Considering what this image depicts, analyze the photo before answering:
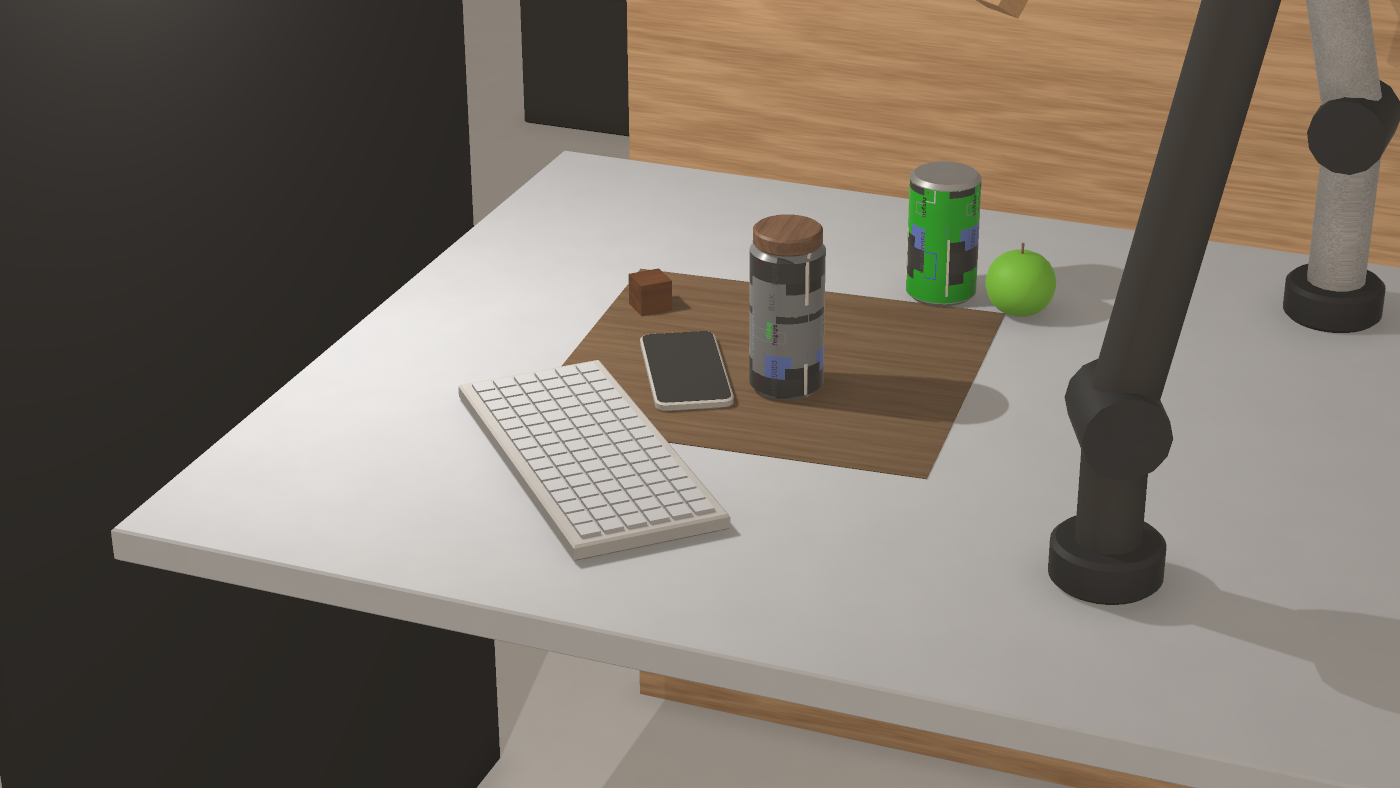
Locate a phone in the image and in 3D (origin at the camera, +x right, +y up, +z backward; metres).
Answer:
[686,371], at (-0.012, 0.020, -2.200)

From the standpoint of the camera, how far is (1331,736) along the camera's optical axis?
5.621 feet

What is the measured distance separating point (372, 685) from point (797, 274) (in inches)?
34.72

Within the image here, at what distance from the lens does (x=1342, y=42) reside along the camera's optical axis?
2.184 metres

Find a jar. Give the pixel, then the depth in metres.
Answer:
[787,307], 2.121 metres

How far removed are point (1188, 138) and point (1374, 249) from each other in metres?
0.985

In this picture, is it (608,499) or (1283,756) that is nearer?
(1283,756)

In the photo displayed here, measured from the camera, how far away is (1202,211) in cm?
174.2

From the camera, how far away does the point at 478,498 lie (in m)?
2.017

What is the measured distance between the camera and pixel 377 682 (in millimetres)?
2756

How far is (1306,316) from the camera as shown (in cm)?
228.6

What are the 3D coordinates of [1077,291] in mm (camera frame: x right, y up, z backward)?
(357, 97, -2368)

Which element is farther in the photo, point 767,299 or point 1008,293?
point 1008,293

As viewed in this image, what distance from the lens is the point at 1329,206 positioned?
2.252 meters

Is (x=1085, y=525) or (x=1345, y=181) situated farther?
(x=1345, y=181)

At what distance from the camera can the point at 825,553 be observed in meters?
1.936

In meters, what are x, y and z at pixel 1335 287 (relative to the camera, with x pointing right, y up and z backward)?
(0.579, 0.097, -2.280)

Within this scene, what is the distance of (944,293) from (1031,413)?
0.221m

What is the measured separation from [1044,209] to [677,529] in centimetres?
94.6
